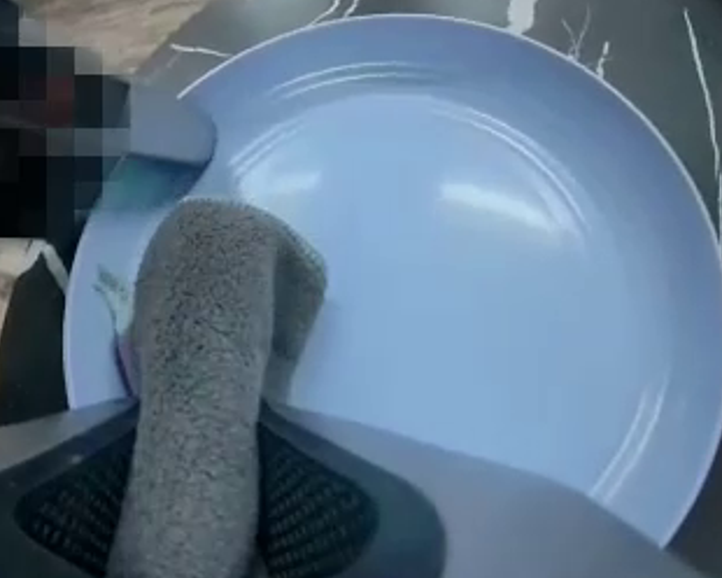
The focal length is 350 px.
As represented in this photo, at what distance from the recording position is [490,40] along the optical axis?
0.16m

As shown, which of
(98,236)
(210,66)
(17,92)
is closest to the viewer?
(17,92)

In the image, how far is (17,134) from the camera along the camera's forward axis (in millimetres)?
66

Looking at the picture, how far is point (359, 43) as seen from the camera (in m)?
0.16

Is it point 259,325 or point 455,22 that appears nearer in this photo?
point 259,325

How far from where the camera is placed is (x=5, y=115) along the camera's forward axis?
0.06m

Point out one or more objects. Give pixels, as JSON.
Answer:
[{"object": "folded cloth", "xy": [192, 409]}]

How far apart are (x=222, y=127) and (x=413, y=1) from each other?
0.17 m

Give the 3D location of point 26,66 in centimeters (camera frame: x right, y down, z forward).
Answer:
(-9.3, -6.6, 5.8)

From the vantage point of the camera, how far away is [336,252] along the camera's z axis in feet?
0.48

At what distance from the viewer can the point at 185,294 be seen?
0.292 feet

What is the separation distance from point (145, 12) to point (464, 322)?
2.36 meters

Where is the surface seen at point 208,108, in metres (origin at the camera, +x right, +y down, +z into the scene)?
(-0.068, -0.087, 0.143)

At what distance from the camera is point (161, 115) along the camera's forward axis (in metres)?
0.11

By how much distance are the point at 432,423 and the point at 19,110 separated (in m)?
0.17

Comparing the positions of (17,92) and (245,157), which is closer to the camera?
(17,92)

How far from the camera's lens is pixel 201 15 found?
0.678 ft

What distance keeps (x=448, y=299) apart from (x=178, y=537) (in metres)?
0.12
